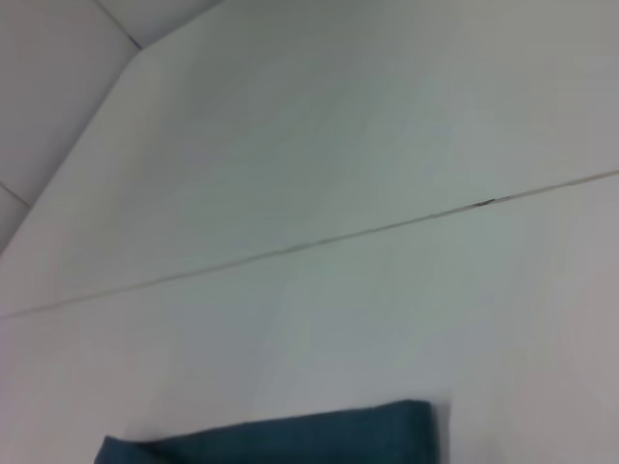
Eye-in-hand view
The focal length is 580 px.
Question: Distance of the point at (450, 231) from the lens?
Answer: 35.0 cm

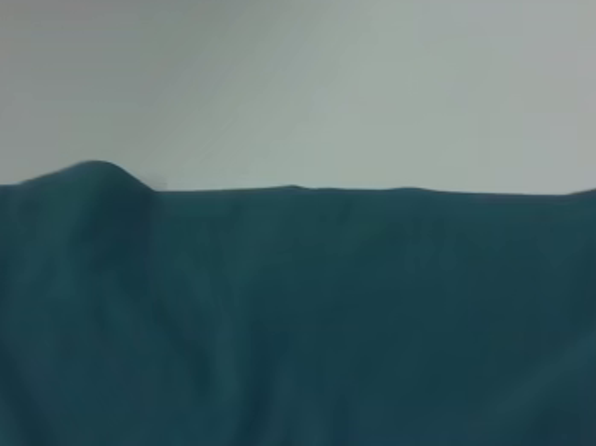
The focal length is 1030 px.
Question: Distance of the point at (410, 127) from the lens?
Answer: 57.4 cm

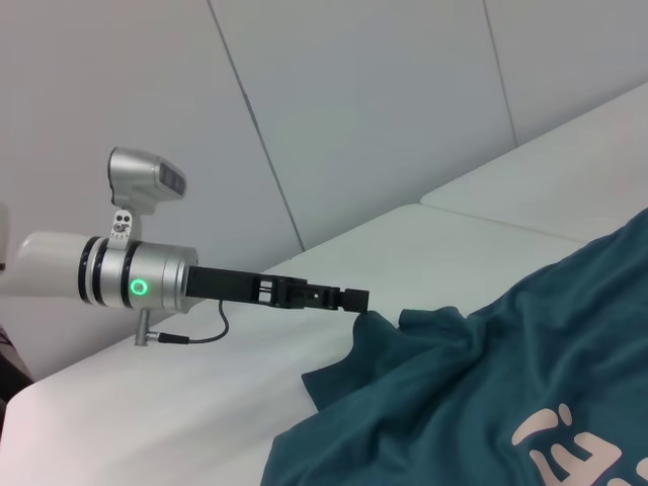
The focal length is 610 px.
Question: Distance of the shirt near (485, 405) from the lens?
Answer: 42.0 cm

